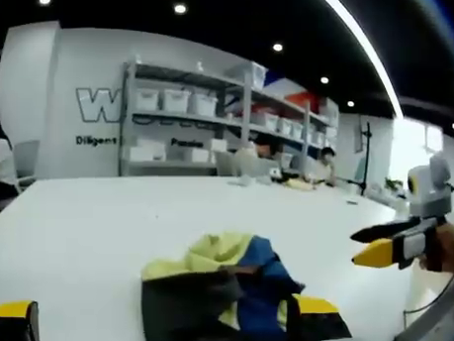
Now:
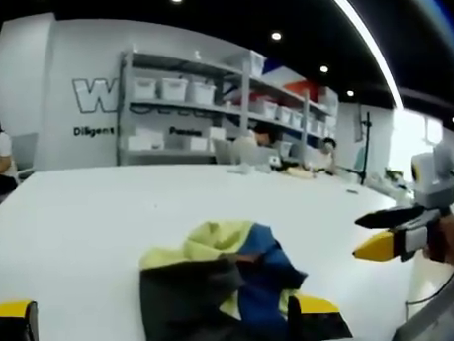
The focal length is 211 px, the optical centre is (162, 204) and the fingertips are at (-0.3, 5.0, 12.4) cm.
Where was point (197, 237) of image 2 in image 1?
[198, 249]
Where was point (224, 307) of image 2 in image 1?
[223, 318]
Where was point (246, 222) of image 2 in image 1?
[246, 235]
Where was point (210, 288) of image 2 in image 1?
[209, 299]
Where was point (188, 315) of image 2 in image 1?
[188, 325]
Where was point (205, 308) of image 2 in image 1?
[204, 318]
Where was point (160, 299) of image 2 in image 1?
[161, 309]
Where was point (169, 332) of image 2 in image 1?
out of view
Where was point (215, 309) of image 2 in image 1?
[214, 319]
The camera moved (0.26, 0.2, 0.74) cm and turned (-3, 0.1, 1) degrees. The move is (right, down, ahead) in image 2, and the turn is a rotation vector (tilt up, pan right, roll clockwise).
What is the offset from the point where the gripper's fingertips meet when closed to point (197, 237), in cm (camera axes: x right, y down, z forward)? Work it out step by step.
Same point in image 1: (198, 249)
Lens distortion: small
Corrected for the turn = (198, 249) rotated by (3, -0.1, -1) degrees = (198, 237)
Shift in x = 198 - 197 = 1 px, too small to triangulate
Estimated depth ≈ 29.5 cm
Right of the camera = (x - centre x) * depth / focal length = (197 - 162) * 29.5 / 211 = 4.9 cm
Down from the camera = (y - centre y) * depth / focal length = (237 - 204) * 29.5 / 211 = 4.6 cm
From the fingertips = (right, down, depth) - fingertips = (4.9, 4.6, 29.5) - (-0.3, 5.0, 12.4) = (5.2, -0.4, 17.1) cm
Is that point where the fingertips would close? no
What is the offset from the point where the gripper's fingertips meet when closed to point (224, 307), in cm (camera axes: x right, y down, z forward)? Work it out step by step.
Same point in image 1: (223, 318)
Lens distortion: too large to triangulate
Estimated depth ≈ 23.8 cm
Right of the camera ≈ 7.9 cm
Down from the camera ≈ 13.2 cm
From the fingertips = (right, down, depth) - fingertips = (7.9, 13.2, 23.8) - (-0.3, 5.0, 12.4) = (8.2, 8.2, 11.4) cm
Is that point where the fingertips would close? no
